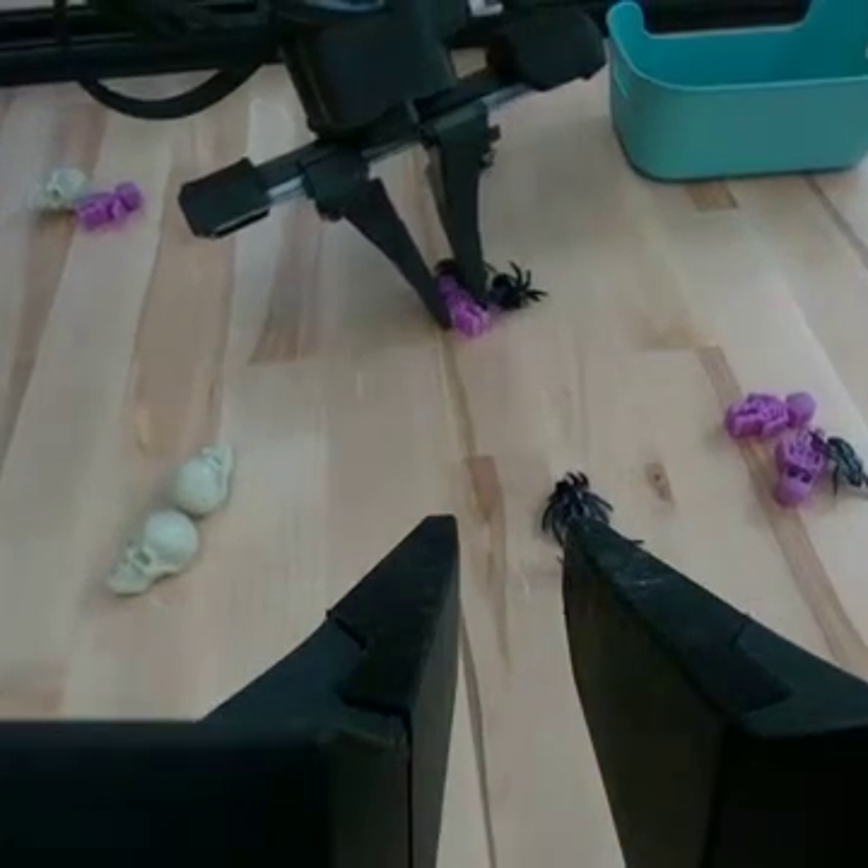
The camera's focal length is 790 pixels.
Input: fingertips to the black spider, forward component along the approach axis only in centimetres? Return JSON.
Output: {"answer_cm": 17}
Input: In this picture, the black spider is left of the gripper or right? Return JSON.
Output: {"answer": "right"}
